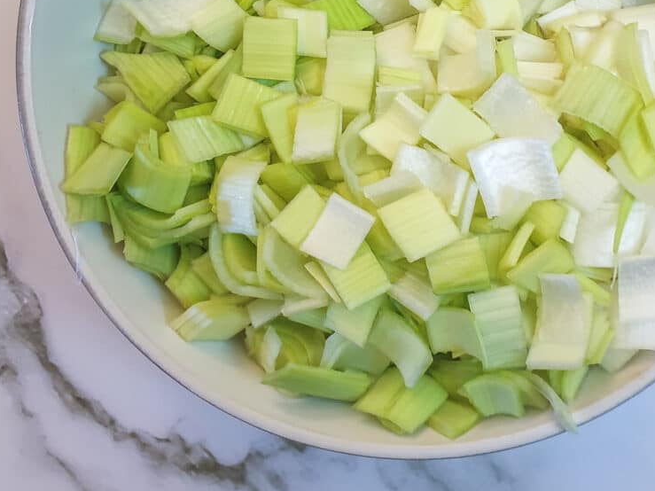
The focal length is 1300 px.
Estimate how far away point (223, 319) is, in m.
0.360
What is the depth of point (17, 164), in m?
0.405
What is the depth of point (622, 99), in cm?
35.9
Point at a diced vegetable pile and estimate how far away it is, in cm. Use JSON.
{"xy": [417, 85], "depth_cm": 36.9}
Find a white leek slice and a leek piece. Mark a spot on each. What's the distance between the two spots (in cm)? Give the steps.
White leek slice: pixel (560, 324), depth ≈ 35.1 cm
Leek piece: pixel (319, 382), depth ≈ 35.3 cm
Difference across the image ≈ 6.7 cm
Depth difference = 35.3 - 35.1 = 0.2 cm
Straight-line distance = √(difference across the image² + depth difference²) = √(6.7² + 0.2²) = 6.7 cm
